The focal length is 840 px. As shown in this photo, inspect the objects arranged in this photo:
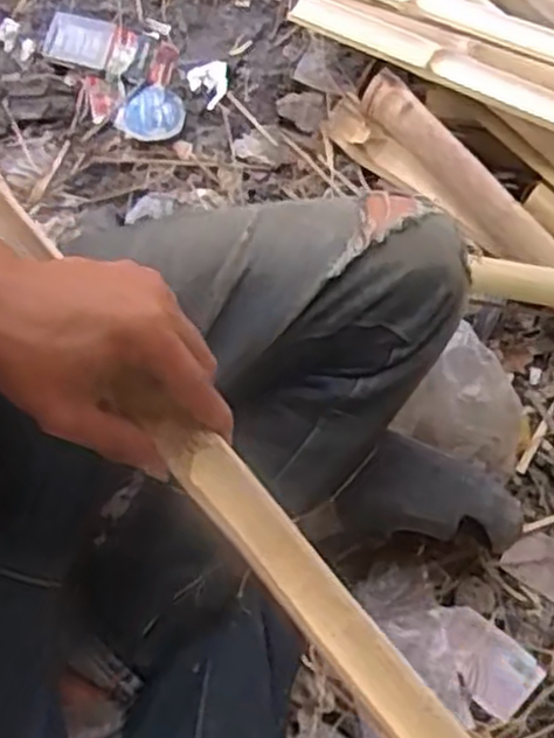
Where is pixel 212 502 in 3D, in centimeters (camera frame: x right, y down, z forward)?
(-3.2, 6.6, 42.6)

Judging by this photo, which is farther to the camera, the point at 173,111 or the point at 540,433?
the point at 173,111

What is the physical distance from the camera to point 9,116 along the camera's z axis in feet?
2.84

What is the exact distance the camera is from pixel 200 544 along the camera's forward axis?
631 millimetres

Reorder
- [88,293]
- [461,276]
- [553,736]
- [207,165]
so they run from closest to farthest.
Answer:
1. [88,293]
2. [461,276]
3. [553,736]
4. [207,165]

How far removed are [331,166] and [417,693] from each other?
0.58 metres

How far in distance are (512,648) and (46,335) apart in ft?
1.66

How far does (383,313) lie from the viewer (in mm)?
596

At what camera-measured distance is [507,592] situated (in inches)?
29.17

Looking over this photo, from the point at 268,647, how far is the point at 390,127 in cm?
48.7

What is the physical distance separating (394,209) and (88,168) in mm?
386

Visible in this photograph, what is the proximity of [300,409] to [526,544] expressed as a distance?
0.28m

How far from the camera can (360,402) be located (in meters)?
0.62

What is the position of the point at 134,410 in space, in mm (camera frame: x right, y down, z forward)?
(-72, 20, 430)

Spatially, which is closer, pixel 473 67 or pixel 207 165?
pixel 473 67

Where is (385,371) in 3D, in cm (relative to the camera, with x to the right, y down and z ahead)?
(7.8, 0.1, 61.1)

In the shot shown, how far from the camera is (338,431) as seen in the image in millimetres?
628

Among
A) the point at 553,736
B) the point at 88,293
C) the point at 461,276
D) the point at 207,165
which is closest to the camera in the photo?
the point at 88,293

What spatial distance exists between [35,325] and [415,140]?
51.5cm

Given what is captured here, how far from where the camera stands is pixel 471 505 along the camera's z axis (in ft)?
2.22

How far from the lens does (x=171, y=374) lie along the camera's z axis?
40.1cm

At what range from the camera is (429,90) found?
836mm

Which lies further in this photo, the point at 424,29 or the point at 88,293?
the point at 424,29
